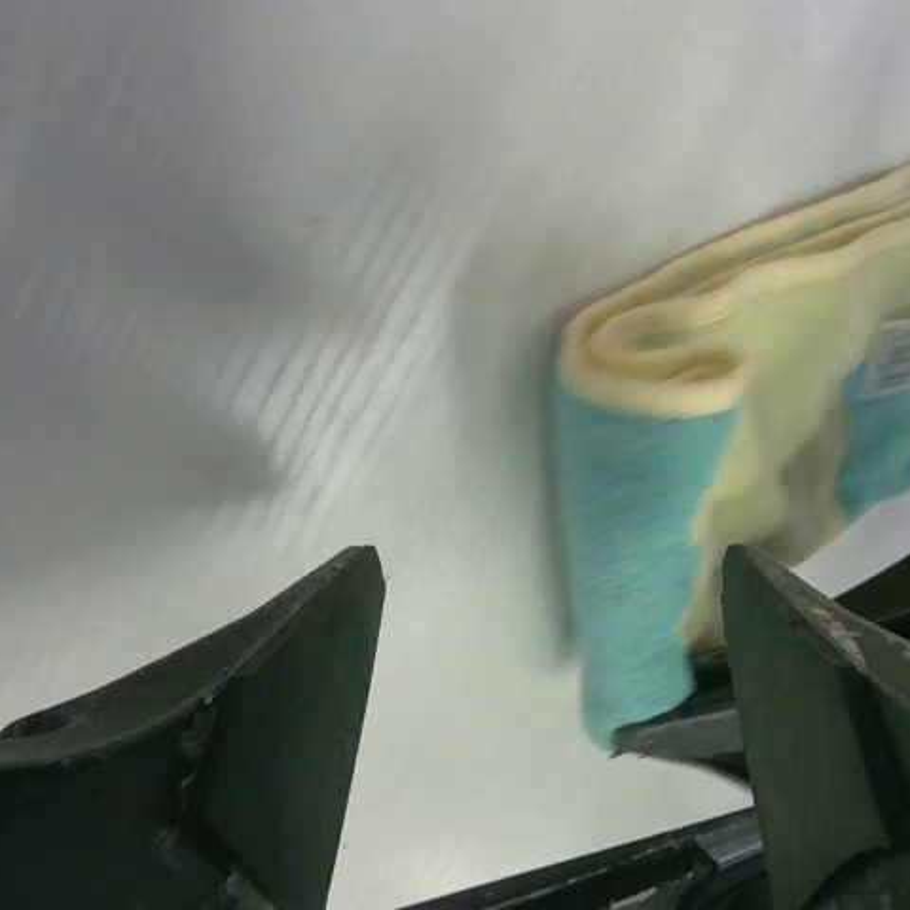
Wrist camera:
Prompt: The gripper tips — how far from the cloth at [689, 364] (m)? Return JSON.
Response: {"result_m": 0.051}

